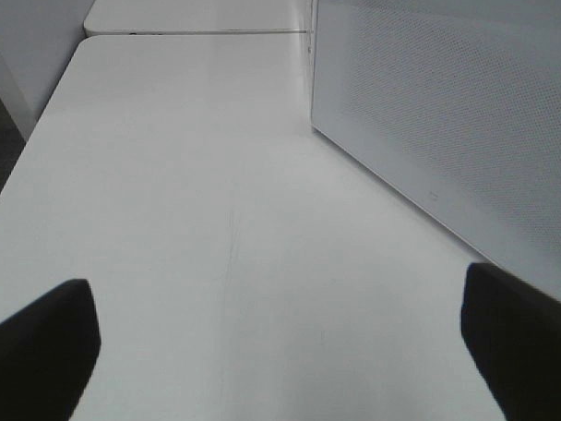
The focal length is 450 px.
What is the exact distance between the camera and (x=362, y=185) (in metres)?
0.503

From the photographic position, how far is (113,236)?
1.520 ft

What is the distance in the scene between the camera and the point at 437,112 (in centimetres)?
39.1

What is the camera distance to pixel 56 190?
50.8cm

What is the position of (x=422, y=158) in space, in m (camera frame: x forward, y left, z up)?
(0.436, -0.136, 0.050)

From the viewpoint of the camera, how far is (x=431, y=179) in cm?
44.2

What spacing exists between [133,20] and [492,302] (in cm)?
80.4

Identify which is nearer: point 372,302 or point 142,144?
point 372,302

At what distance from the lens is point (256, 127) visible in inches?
22.55

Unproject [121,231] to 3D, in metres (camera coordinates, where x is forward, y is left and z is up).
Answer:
(0.467, 0.162, -0.021)

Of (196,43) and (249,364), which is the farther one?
(196,43)

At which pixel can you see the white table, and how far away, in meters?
(220, 222), 0.472 meters

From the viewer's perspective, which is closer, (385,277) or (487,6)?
(487,6)

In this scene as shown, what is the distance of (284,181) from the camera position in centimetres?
51.0

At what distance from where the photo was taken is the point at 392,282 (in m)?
0.423

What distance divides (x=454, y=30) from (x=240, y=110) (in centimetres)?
31.8

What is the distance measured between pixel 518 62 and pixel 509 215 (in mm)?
132

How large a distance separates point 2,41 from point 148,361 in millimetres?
432
